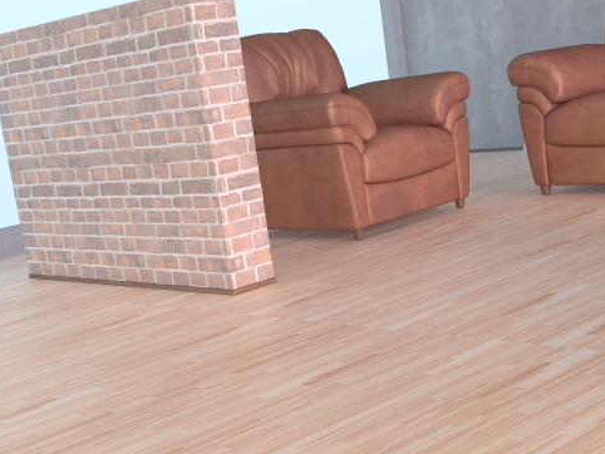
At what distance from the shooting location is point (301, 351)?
3.02 metres

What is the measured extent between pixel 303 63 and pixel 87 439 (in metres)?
3.14

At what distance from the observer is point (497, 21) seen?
7305 mm

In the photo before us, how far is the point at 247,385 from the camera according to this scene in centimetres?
276

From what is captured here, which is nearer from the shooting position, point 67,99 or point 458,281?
point 458,281

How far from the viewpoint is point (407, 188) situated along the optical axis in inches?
192

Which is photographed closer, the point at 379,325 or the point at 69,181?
the point at 379,325

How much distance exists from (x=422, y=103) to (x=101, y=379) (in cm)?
251

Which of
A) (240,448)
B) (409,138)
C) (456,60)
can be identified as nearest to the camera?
(240,448)

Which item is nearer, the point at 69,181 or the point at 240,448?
the point at 240,448

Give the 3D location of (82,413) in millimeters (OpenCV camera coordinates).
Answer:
(-546, 461, 2719)

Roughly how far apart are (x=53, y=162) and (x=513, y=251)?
1915 mm

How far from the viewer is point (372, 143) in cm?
474

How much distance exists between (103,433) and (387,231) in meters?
2.49

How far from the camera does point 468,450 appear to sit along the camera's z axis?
212 cm

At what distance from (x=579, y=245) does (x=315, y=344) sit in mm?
1308

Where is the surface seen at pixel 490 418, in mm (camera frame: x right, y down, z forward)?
(386, 394, 2284)

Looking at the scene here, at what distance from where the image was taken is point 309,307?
11.7 feet

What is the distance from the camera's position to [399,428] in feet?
7.54

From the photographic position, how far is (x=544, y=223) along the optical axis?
448 cm

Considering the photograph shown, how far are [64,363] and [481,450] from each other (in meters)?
1.56

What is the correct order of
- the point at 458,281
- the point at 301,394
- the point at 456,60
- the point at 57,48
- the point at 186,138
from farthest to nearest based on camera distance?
the point at 456,60
the point at 57,48
the point at 186,138
the point at 458,281
the point at 301,394

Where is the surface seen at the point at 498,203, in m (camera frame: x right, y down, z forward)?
(0.90, -0.10, 5.18)
